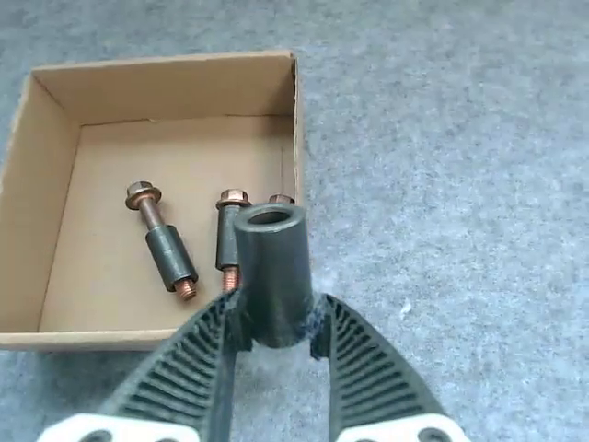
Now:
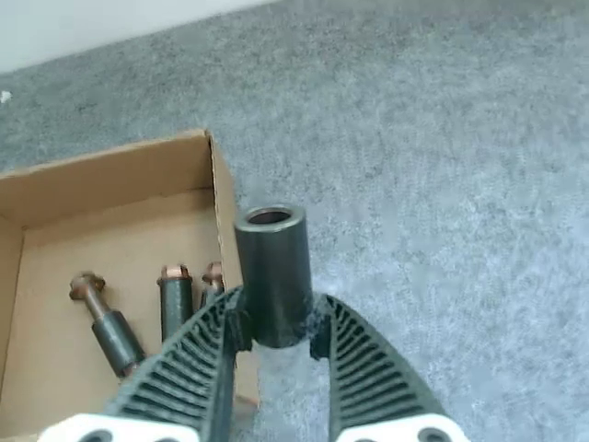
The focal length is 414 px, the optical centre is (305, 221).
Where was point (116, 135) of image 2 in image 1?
[185, 44]
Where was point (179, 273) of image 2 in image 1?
[240, 200]
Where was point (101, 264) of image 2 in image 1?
[159, 175]
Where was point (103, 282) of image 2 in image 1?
[160, 194]
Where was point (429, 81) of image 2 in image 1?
[531, 42]
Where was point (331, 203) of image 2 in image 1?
[405, 155]
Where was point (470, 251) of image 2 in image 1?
[547, 231]
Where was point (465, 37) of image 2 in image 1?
[575, 2]
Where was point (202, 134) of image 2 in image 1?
[287, 56]
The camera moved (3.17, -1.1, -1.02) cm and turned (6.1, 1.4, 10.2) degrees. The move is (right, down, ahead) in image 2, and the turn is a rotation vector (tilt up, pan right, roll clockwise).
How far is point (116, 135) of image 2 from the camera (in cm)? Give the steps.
Match in image 1: (185, 44)
Lens distortion: small
Corrected for the turn = (185, 44) rotated by (-6.1, -1.4, -10.2) degrees = (154, 116)
Disparity in x = 154 - 116 = 38 px
Pixels from centre = 154 - 305 = -151 px
Depth = (focal length * move right - pixels from centre * move ahead) / disparity = (414 * 3.17 - (-151) * (-1.02)) / 38 = (1312.38 - 154.02) / 38 = 1158.36 / 38 = 30.5 cm
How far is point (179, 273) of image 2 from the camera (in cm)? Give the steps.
Match in image 1: (240, 200)
Lens distortion: small
Corrected for the turn = (240, 200) rotated by (-6.1, -1.4, -10.2) degrees = (231, 257)
Disparity in x = 231 - 179 = 52 px
Pixels from centre = 231 - 305 = -74 px
Depth = (focal length * move right - pixels from centre * move ahead) / disparity = (414 * 3.17 - (-74) * (-1.02)) / 52 = (1312.38 - 75.48) / 52 = 1236.9 / 52 = 23.8 cm
